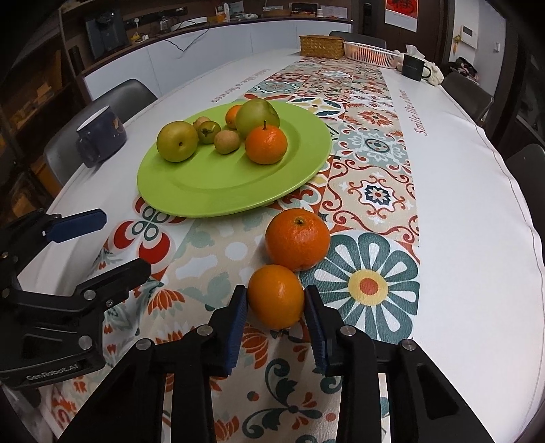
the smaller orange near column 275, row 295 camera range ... 0.106 metres
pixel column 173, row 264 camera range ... 0.153 metres
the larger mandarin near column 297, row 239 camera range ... 0.122 metres
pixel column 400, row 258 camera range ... 0.143 metres
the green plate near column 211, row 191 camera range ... 0.180 metres
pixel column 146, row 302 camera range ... 0.136 metres
